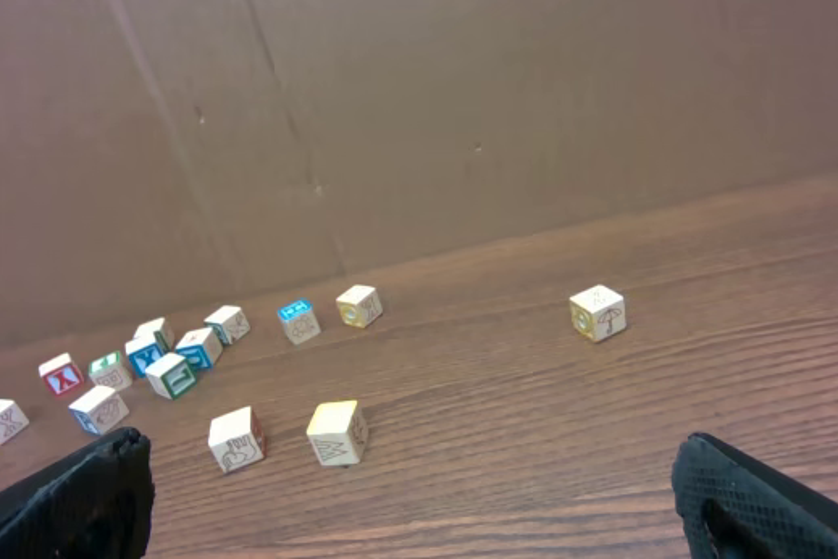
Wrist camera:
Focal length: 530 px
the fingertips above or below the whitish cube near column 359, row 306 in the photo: below
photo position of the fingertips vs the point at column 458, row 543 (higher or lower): higher
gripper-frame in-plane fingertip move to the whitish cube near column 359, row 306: 6.6 cm left / 17.6 cm down
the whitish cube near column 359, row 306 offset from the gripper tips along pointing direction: 37.5 cm
